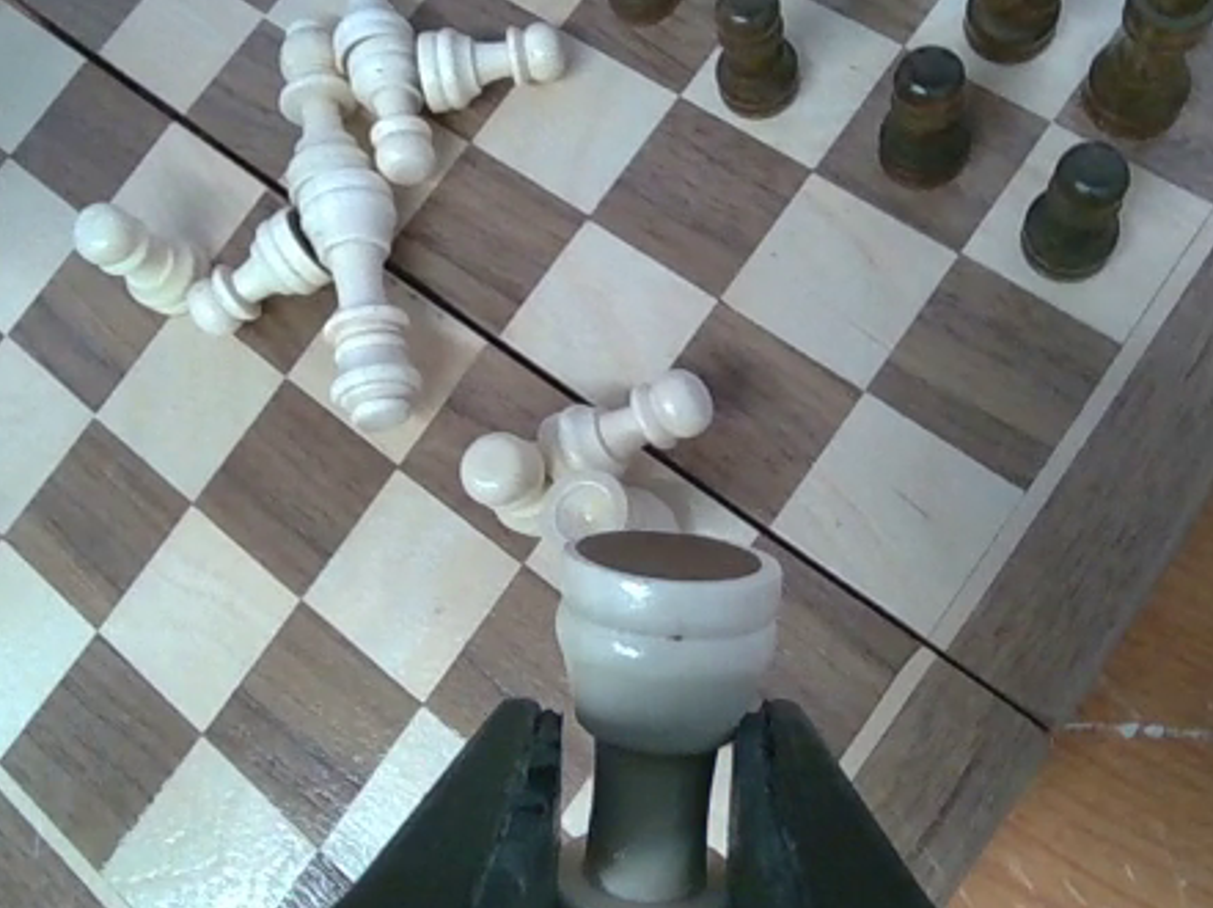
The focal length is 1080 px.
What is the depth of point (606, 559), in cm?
8.6
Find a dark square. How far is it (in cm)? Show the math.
Position in the image: (105, 741)
Edges: (49, 816), (150, 685)
Size in the image = sqrt((150 - 49)^2 + (816 - 685)^2) = 165 px
Real size: about 3.0 cm
Depth = focal length * real size / size in the image = 1080 * 3.0 / 165 = 19.6 cm
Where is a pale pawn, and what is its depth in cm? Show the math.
Position in the image: (460, 67)
Edges: (420, 73), (566, 61)
Size in the image = sqrt((566 - 420)^2 + (73 - 61)^2) = 146 px
Real size: about 2.8 cm
Depth = focal length * real size / size in the image = 1080 * 2.8 / 146 = 20.7 cm
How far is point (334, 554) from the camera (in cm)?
19.6
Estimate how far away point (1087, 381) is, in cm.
17.6
